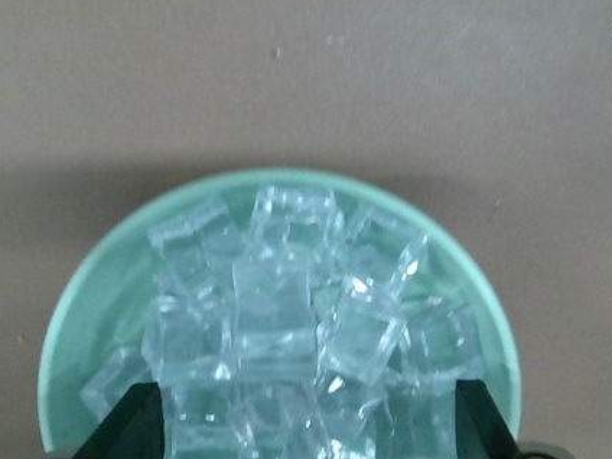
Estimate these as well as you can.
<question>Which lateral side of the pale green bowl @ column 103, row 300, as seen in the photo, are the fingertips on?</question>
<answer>right</answer>
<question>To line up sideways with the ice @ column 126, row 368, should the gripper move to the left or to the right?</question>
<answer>left</answer>
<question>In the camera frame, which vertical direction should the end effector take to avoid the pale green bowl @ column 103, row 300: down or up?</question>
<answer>down</answer>
